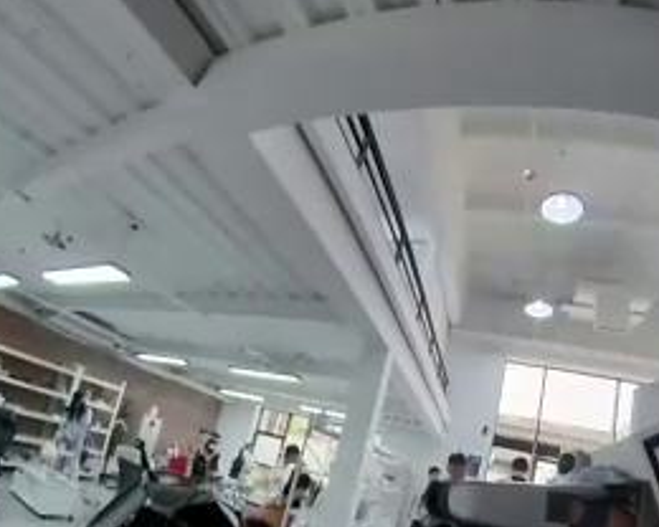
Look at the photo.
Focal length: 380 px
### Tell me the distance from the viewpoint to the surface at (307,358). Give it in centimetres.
~490.9 cm.

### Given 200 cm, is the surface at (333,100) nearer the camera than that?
Yes.

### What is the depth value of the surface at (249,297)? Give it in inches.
~147.4 in.

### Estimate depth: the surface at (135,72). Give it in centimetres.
~170.3 cm.

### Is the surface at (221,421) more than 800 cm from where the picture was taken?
No.

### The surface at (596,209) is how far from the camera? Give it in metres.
~5.450 m.

